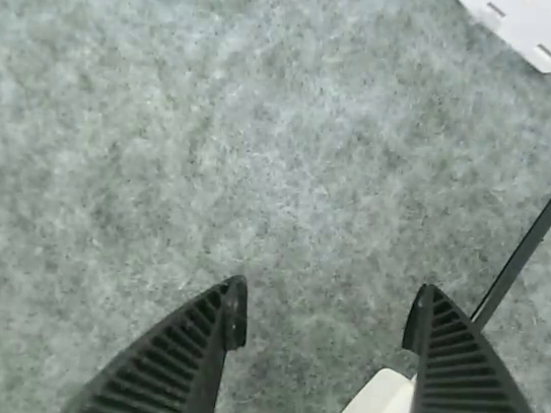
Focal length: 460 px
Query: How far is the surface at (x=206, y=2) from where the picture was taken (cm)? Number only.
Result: 14.0
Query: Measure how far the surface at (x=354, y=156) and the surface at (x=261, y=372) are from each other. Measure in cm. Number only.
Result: 7.2
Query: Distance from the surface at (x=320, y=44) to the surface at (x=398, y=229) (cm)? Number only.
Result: 6.4
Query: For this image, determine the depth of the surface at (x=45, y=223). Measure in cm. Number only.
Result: 12.6
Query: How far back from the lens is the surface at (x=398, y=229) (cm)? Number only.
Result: 14.6
